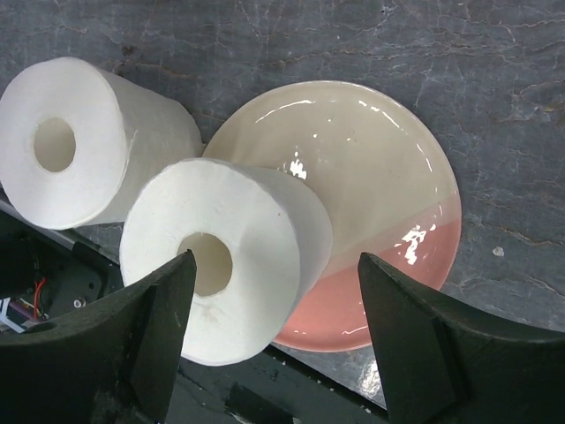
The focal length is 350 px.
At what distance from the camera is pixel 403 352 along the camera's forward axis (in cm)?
9.8

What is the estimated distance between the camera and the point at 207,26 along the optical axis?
295mm

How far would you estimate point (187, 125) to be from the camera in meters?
0.281

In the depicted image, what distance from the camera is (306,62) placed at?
274 mm

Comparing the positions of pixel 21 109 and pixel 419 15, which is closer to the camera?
pixel 21 109

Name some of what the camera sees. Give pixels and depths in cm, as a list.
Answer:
- pink-and-cream plate (380,203): 25.7 cm

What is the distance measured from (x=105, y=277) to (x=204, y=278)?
0.639 feet

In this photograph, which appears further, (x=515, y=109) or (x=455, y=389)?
(x=515, y=109)

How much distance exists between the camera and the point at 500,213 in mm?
243

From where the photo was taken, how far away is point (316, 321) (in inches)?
10.85

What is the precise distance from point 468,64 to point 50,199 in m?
0.300

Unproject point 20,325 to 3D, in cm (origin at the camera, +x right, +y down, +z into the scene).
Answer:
(-28.7, 12.4, 37.6)

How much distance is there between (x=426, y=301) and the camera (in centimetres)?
9.1

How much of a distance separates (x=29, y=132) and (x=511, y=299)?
1.152ft

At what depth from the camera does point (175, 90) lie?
1.009ft

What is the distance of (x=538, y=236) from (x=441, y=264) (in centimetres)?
6.7

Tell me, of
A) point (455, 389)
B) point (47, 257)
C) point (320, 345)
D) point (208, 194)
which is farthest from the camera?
point (47, 257)

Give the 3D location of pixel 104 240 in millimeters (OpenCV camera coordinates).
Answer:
(-174, 28, 339)
